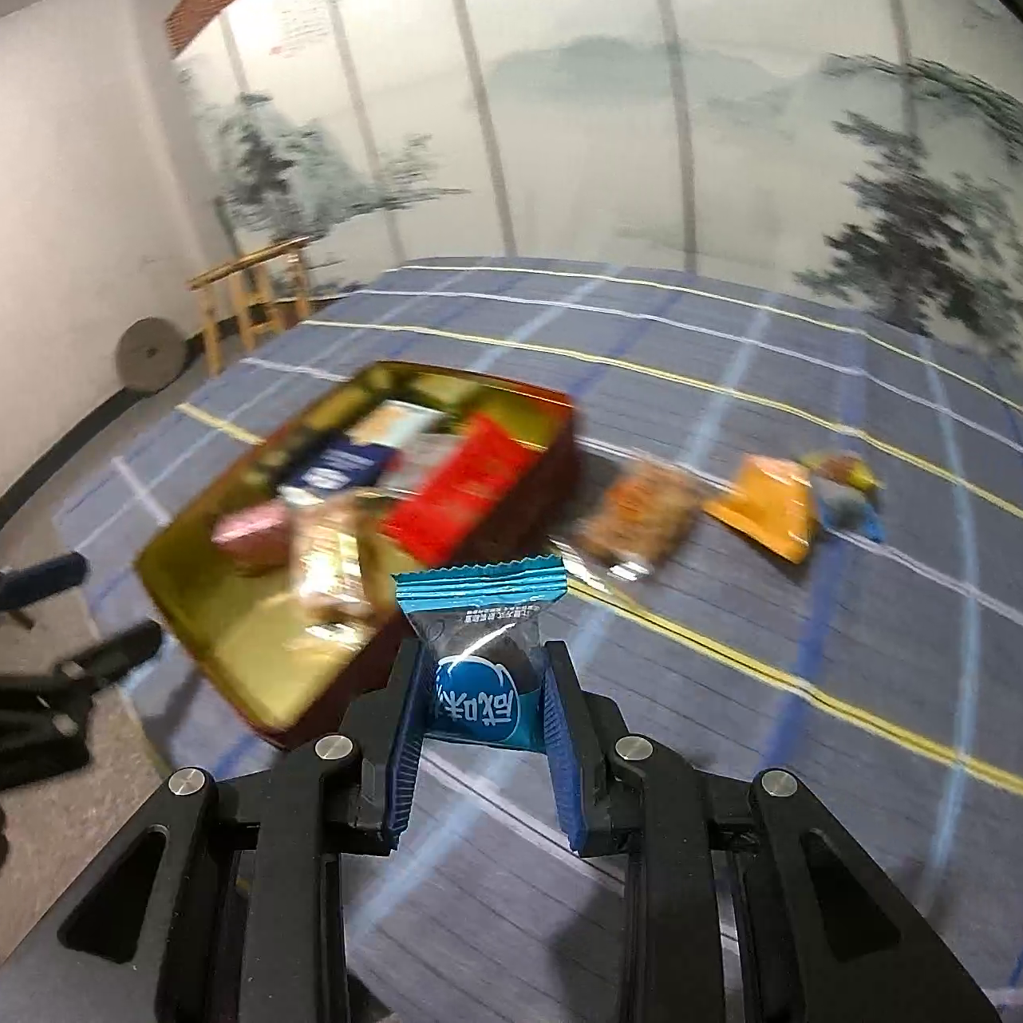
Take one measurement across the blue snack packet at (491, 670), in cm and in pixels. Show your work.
Real size ≈ 4.4 cm
Edge pixels: (479, 565), (500, 745)
Apparent size = √((500 - 479)² + (745 - 565)²) = 181 px
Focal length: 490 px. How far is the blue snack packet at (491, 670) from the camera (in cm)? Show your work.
Distance from the camera = focal length · real size / apparent size = 490 · 4.4 / 181 = 11.9 cm
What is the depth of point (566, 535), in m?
0.27
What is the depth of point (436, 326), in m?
0.51
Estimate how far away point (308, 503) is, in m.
0.28
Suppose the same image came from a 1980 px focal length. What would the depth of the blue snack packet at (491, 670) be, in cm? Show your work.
Distance from the camera = focal length · real size / apparent size = 1980 · 4.4 / 181 = 48.1 cm
